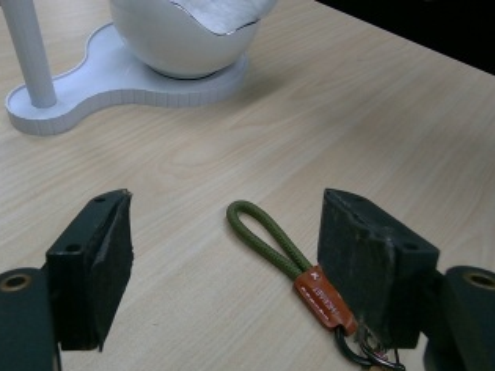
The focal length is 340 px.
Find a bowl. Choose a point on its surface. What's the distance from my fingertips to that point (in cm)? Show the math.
Where the fingertips would meet: at (228, 211), depth ≈ 11.4 cm
Bowl: at (184, 51), depth ≈ 27.3 cm
Forward = object depth − fingertip depth = 27.3 − 11.4 = 15.9 cm
Right of the fingertips ≈ -2.2 cm
Down from the fingertips ≈ -11.8 cm
Straight-line distance = √(forward² + right² + down²) = √(15.9² + (-2.2)² + (-11.8)²) = 19.9 cm
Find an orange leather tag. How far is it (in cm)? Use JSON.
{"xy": [318, 294], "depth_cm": 19.3}
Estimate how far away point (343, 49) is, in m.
0.437
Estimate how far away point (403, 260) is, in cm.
6.8
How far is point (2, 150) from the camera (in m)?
0.254
